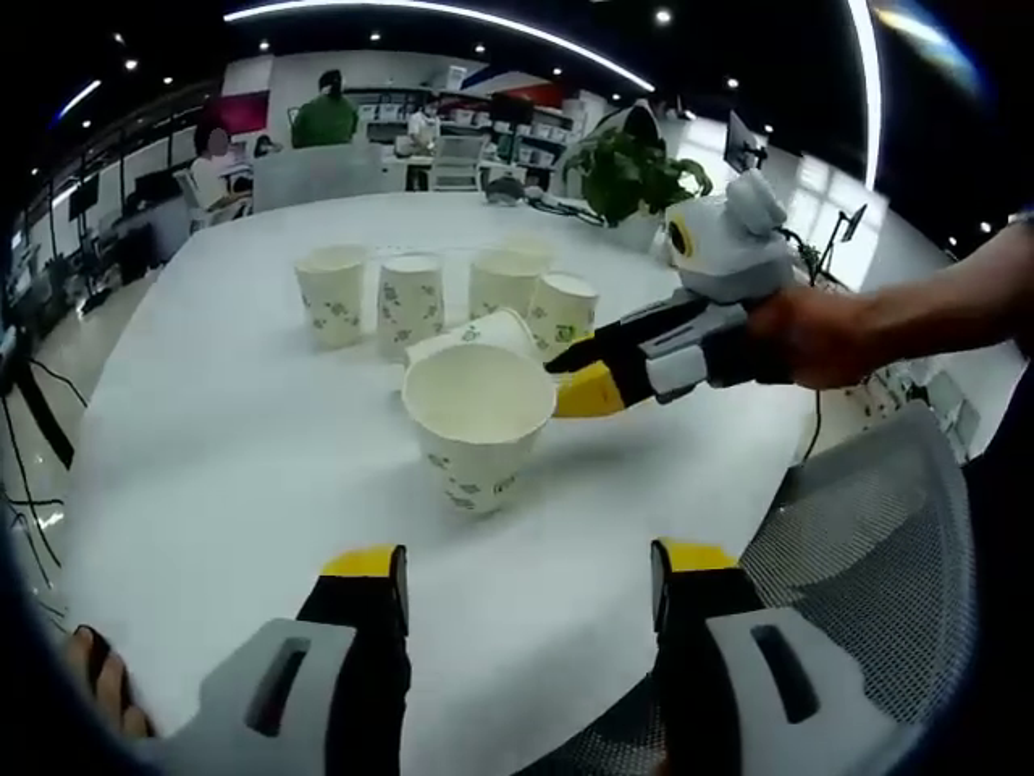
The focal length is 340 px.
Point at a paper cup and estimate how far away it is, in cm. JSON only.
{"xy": [479, 403], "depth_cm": 19.9}
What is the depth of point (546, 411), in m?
0.170
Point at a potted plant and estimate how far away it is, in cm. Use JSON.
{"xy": [630, 178], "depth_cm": 63.7}
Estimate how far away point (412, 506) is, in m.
0.196
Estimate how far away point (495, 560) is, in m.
0.180
